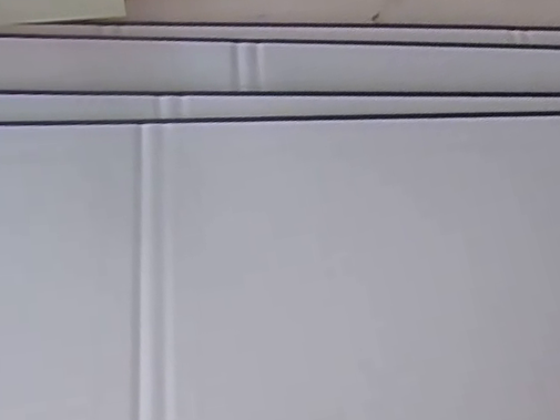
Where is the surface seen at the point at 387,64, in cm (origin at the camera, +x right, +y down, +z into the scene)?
(7.0, -9.6, 46.2)

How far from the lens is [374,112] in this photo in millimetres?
437

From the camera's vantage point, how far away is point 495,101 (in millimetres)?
456

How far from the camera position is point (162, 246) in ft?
1.271

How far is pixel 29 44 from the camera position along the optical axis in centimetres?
45.8

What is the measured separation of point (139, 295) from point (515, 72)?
28.8 centimetres

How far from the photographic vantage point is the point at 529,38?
0.491 m

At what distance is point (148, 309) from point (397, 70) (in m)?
0.223

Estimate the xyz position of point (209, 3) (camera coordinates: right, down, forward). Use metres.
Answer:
(-0.050, -0.144, 0.482)

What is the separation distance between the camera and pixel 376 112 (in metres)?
0.437

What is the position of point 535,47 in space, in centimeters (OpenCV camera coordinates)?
(17.5, -11.3, 48.7)

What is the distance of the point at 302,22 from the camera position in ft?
1.584

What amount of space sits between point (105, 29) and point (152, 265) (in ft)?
0.584

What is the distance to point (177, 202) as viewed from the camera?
1.298ft

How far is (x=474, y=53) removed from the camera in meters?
0.477
